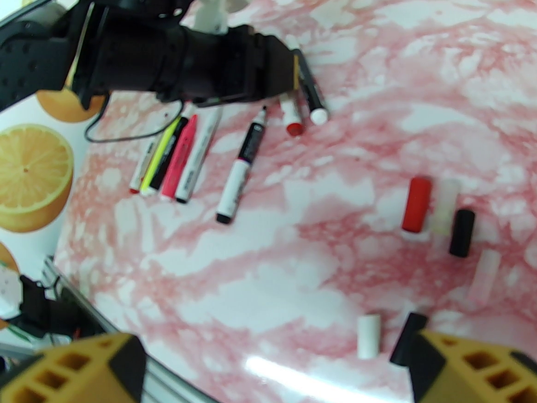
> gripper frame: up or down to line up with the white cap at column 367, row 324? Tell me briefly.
It's down.
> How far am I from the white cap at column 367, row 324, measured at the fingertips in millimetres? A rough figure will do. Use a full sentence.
From the end effector fingertips to the white cap at column 367, row 324 it is 122 mm.
